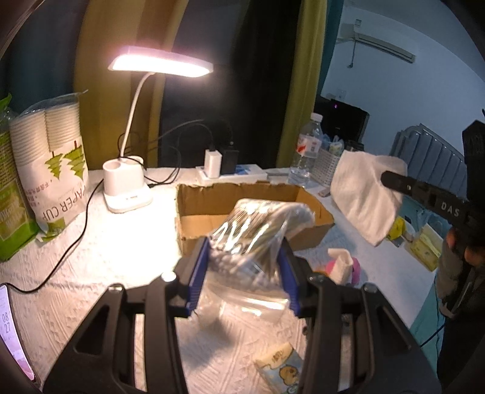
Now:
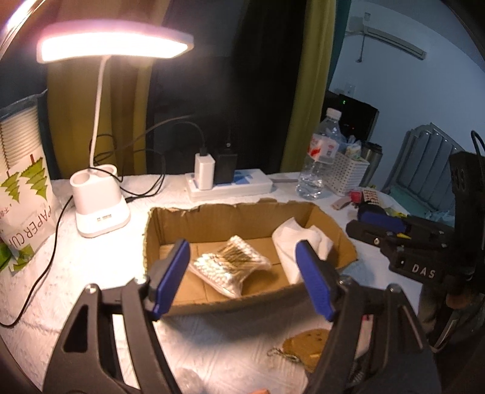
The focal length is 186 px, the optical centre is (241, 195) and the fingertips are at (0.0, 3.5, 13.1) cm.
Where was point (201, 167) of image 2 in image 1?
[210, 159]
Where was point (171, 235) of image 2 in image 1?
[190, 207]
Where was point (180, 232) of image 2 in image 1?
[197, 204]
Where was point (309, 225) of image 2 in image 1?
[297, 201]
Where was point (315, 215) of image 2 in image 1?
[301, 194]
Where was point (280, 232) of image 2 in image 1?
[273, 206]
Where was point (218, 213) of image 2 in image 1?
[226, 190]
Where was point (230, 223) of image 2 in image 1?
[235, 199]
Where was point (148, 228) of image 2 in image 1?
[177, 197]
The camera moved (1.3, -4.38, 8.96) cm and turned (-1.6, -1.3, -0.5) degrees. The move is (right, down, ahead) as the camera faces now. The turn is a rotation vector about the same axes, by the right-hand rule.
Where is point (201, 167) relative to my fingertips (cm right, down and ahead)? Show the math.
Match in image 1: (210, 159)
Lens distortion: small
Corrected for the turn = (210, 159) rotated by (1.6, 1.3, 0.5) degrees = (214, 153)
Disparity in y = 153 - 167 = -14 px
Pixels from centre = 153 - 195 = -42 px
Depth = (focal length * move down - pixels from centre * move ahead) / disparity = (186 * (-4.38) - (-42) * 8.96) / (-14) = (-814.68 - (-376.32)) / (-14) = -438.36 / (-14) = 31.3 cm
Right of the camera ~ -6.9 cm
Down from the camera ~ -5.0 cm
From the fingertips = (right, down, depth) - fingertips = (-6.9, -5.0, 31.3) - (0.0, 3.5, 13.1) = (-6.9, -8.5, 18.2) cm
Between the fingers? no
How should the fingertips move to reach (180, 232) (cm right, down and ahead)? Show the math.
Match in image 1: (197, 204)
Lens distortion: small
Corrected for the turn = (197, 204) rotated by (1.6, 1.3, 0.5) degrees = (201, 198)
Disparity in y = 198 - 232 = -34 px
Pixels from centre = 198 - 195 = 3 px
Depth = (focal length * move down - pixels from centre * move ahead) / disparity = (186 * (-4.38) - 3 * 8.96) / (-34) = (-814.68 - 26.88) / (-34) = -841.56 / (-34) = 24.8 cm
Right of the camera ~ -8.6 cm
Down from the camera ~ 5.1 cm
From the fingertips = (right, down, depth) - fingertips = (-8.6, 5.1, 24.8) - (0.0, 3.5, 13.1) = (-8.6, 1.6, 11.7) cm
Between the fingers? no
